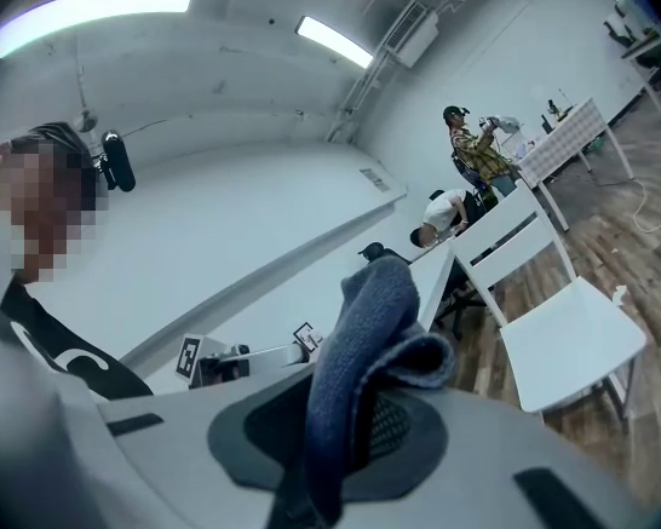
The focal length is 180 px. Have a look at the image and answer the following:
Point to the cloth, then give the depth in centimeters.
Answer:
(373, 321), 7.0 centimeters

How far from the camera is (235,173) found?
1.65 meters

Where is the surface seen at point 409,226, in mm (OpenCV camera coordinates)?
(1306, -635, 2869)

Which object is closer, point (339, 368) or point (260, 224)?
point (339, 368)

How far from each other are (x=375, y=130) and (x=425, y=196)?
5.153 ft

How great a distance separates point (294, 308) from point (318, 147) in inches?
99.92

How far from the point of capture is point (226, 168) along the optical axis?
163.0cm

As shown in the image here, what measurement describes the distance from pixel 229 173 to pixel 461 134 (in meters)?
2.32

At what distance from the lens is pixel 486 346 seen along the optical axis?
37.08 inches

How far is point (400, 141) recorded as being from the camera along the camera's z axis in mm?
2882

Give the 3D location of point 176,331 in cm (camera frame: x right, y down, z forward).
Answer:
(-99.1, 40.7, 92.9)

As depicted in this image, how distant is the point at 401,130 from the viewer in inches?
108.88

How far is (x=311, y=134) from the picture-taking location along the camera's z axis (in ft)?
8.48

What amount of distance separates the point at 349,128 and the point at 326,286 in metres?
3.08

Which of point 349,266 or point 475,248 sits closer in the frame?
point 475,248

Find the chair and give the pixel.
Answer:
[562,326]

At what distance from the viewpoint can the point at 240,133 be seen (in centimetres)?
177.5

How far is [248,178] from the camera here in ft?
5.54

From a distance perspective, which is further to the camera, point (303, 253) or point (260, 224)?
point (303, 253)
